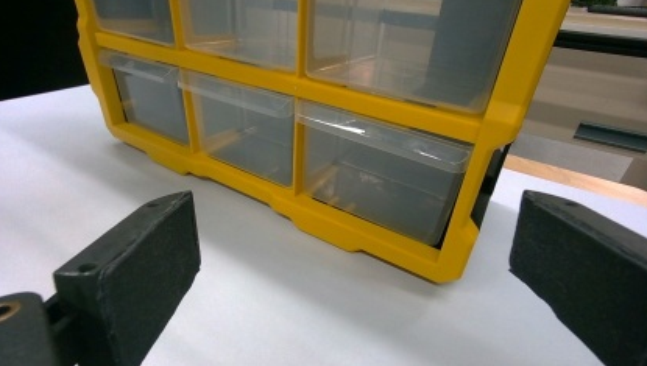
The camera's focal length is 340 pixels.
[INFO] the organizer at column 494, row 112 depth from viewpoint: 167 millimeters
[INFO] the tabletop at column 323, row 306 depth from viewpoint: 216 millimeters
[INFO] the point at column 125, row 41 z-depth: 306 millimeters
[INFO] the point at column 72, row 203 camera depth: 291 millimeters
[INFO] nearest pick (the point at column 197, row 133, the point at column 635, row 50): the point at column 197, row 133
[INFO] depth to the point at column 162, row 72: 291 millimeters
